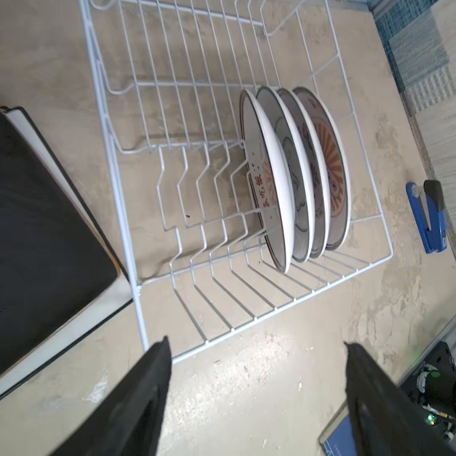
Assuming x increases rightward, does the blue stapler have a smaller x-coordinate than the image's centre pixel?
no

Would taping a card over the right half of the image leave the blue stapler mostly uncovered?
no

